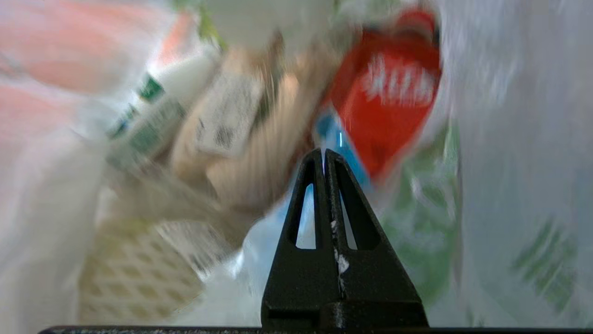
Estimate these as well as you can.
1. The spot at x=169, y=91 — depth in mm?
238 millimetres
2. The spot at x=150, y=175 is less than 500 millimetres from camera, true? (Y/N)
Y
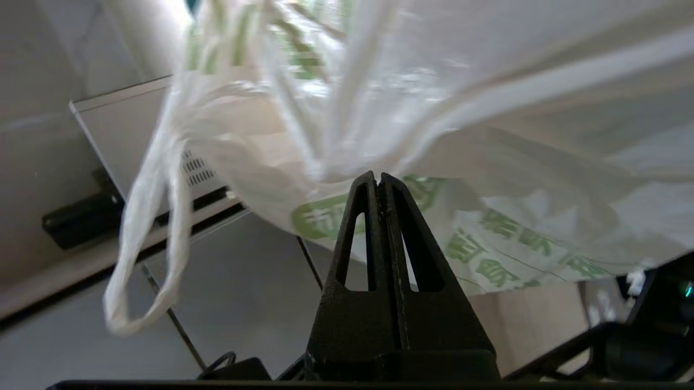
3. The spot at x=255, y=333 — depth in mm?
900 millimetres
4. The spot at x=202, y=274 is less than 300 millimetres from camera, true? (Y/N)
N
